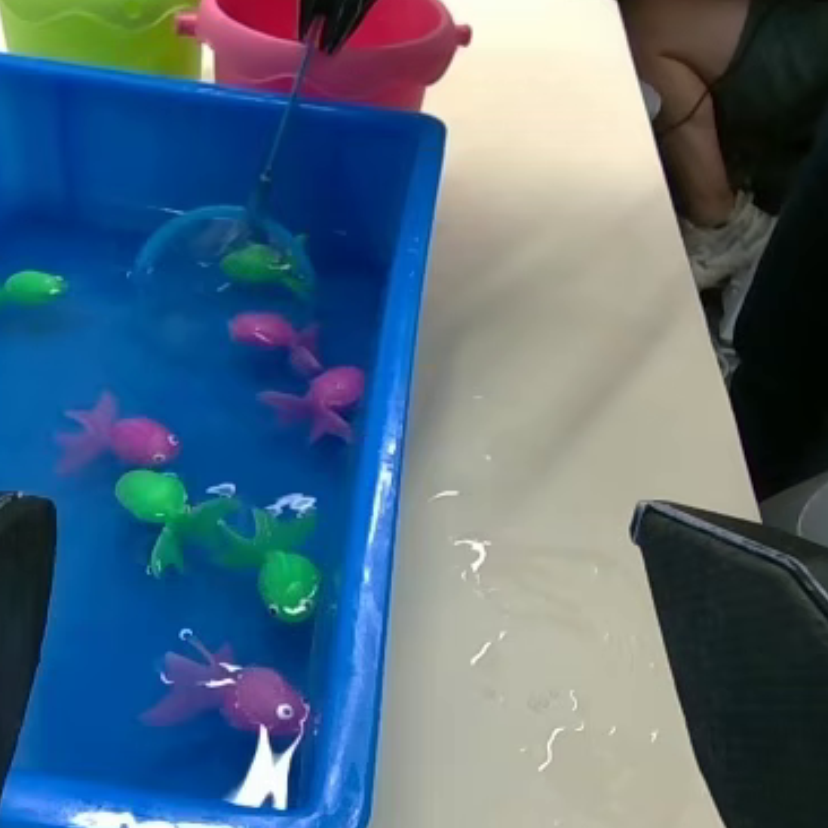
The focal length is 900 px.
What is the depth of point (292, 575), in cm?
25.3
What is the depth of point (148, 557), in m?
0.260
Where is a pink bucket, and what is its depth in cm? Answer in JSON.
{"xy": [381, 66], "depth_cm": 37.3}
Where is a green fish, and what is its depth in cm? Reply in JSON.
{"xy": [28, 290], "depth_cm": 33.9}
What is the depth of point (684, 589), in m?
0.092
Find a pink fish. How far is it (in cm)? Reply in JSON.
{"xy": [139, 440], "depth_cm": 28.1}
